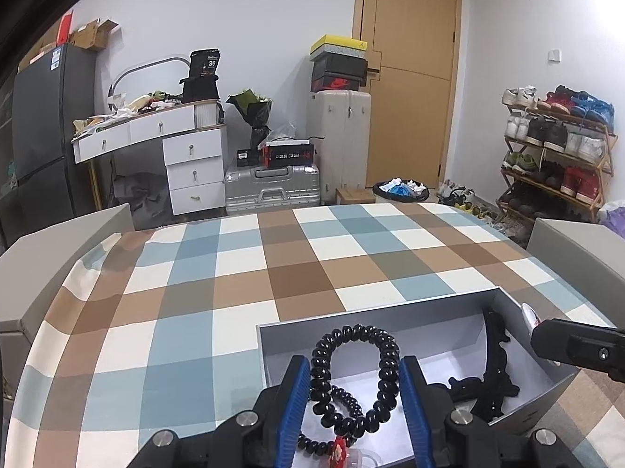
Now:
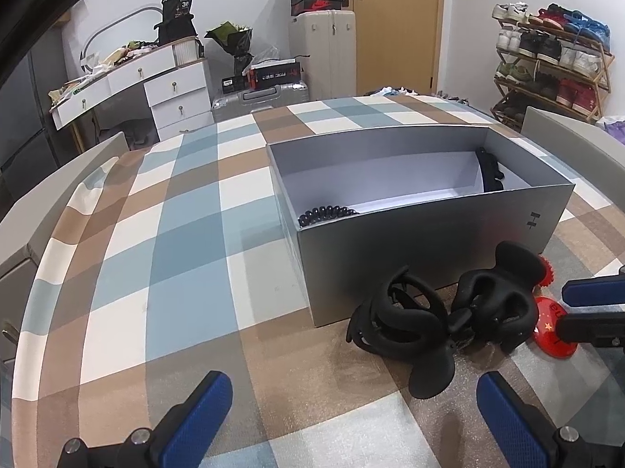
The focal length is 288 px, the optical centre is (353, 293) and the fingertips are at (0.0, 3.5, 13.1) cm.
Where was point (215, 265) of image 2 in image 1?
[203, 428]
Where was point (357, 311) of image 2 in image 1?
out of view
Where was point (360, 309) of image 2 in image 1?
out of view
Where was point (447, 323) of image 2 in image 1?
out of view
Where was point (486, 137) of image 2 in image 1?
[495, 298]
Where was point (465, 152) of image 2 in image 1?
[469, 316]
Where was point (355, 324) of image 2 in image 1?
out of view
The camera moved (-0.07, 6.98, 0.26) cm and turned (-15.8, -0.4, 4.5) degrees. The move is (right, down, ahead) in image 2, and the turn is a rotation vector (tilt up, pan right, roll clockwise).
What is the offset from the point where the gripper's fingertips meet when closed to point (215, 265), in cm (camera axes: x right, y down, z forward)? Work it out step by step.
Same point in image 1: (203, 428)
Lens distortion: too large to triangulate
Estimated depth ≈ 17.8 cm
Right of the camera ≈ -9.4 cm
Down from the camera ≈ -1.9 cm
Offset = (right, down, depth) - fingertips = (-9.4, -1.9, 17.8) - (0.0, 3.5, 13.1) = (-9.4, -5.4, 4.7) cm
If I closed now, would that point be between the fingertips? no
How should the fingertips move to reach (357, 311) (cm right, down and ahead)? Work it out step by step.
Same point in image 1: out of view, so can't triangulate
Estimated depth ≈ 12.5 cm
Right of the camera = (x - centre x) × depth / focal length = (357 - 353) × 12.5 / 288 = 0.2 cm
Down from the camera = (y - centre y) × depth / focal length = (311 - 293) × 12.5 / 288 = 0.8 cm
Offset = (right, down, depth) - fingertips = (0.2, 0.8, 12.5) - (0.0, 3.5, 13.1) = (0.2, -2.7, -0.6) cm
If I closed now, would that point be between the fingertips? no
